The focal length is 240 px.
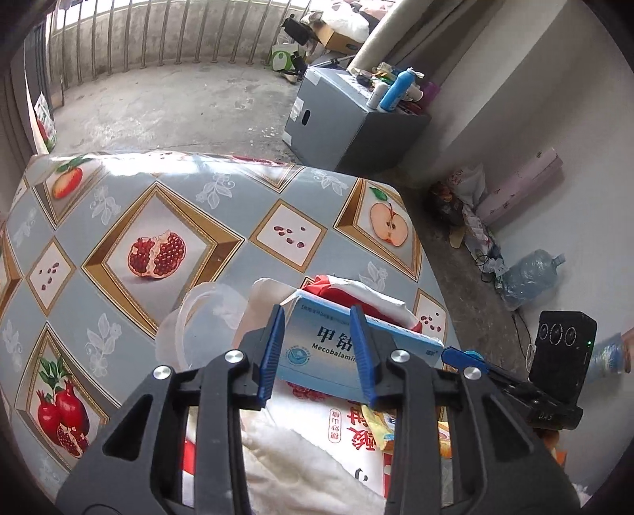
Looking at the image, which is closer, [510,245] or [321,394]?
[321,394]

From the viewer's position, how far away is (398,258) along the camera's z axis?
0.313m

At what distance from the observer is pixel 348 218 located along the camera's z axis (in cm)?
31.2

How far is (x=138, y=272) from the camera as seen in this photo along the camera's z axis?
186 mm

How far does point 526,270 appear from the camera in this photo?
3.489 ft

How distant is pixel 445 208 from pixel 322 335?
122.4 cm

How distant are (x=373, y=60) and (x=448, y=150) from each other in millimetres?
610

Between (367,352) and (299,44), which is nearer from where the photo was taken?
(367,352)

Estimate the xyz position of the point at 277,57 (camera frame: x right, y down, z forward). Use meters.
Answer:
(-0.328, -1.533, 1.437)

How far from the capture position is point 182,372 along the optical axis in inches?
2.77

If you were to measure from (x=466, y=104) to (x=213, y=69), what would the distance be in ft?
5.520

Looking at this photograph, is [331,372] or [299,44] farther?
[299,44]

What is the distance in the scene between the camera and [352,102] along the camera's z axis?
71.9 cm

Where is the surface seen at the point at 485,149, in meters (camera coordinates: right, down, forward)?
(1.016, -0.632, 1.143)

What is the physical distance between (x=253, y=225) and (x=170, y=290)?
11.3cm

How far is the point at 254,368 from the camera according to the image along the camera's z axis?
0.076 m

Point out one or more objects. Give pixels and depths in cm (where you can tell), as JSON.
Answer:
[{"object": "grey cabinet", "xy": [357, 118], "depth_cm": 74.3}, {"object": "blue medicine box", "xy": [321, 353], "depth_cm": 16.8}, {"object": "big water bottle", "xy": [531, 273]}, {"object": "fruit-patterned table", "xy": [198, 221], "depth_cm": 23.5}, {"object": "clear plastic lid", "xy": [206, 313]}]

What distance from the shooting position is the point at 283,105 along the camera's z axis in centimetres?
127.0
